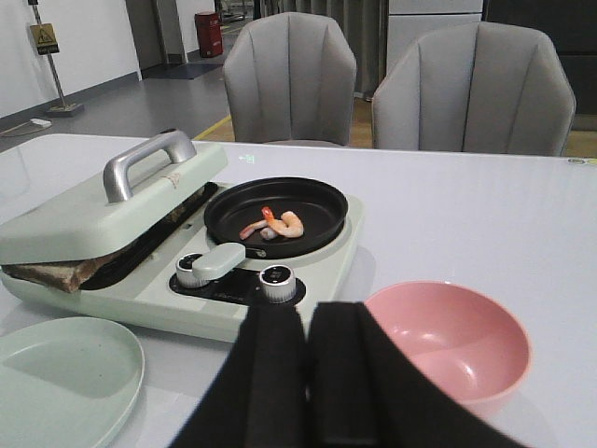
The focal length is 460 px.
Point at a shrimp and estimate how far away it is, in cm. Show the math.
Pixel: (289, 226)
Opposite edges: (265, 219), (302, 227)
Apparent size = sqrt((302 - 265)**2 + (227 - 219)**2) = 38 px
True size ~ 4.2 cm
Distance from the camera = focal length * true size / apparent size = 460 * 4.2 / 38 = 50.8 cm
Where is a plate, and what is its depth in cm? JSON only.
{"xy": [71, 371], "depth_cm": 42.2}
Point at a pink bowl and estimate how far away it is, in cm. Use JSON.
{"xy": [469, 345], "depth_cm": 39.7}
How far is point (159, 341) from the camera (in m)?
0.45
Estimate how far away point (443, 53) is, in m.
1.23
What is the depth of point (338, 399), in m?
0.08
